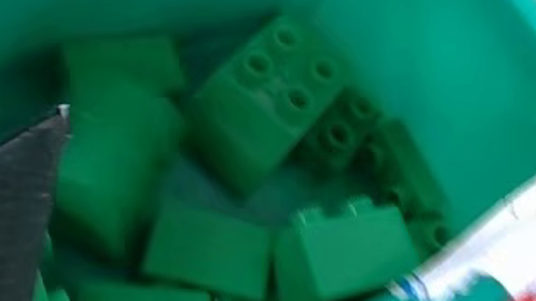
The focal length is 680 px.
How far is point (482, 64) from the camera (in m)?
0.20
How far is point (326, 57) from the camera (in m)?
0.22
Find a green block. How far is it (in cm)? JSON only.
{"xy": [198, 248], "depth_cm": 16.8}
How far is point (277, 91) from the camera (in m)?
0.20
